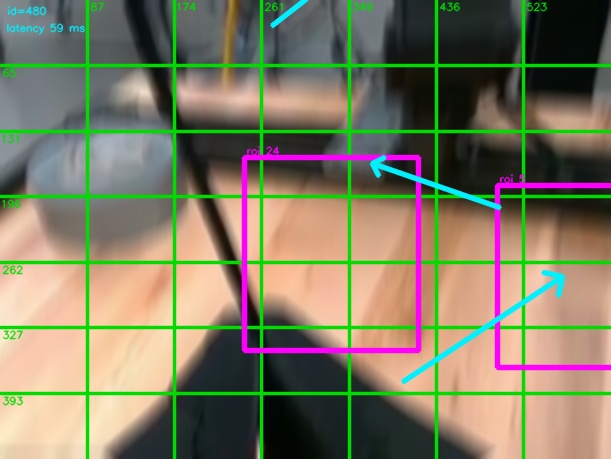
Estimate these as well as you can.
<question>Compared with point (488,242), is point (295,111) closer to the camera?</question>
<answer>No.</answer>
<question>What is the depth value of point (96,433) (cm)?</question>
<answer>36.1 cm.</answer>
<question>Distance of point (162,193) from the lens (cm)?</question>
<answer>51.5 cm.</answer>
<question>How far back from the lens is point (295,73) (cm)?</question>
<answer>242.7 cm.</answer>
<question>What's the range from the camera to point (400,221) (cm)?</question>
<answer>51.5 cm.</answer>
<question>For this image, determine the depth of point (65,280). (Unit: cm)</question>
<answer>47.9 cm.</answer>
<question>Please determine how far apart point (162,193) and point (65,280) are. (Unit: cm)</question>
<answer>11.0 cm.</answer>
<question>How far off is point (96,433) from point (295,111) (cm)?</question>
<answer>41.8 cm.</answer>
